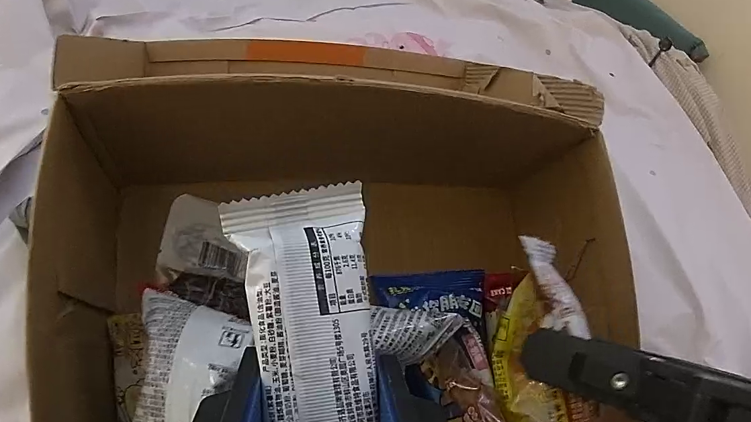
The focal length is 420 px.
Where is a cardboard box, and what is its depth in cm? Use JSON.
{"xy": [467, 157], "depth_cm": 23.5}
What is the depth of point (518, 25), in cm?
58.7
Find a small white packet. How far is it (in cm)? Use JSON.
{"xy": [307, 282], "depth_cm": 11.1}
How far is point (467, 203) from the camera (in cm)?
27.5
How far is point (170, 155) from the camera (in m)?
0.207
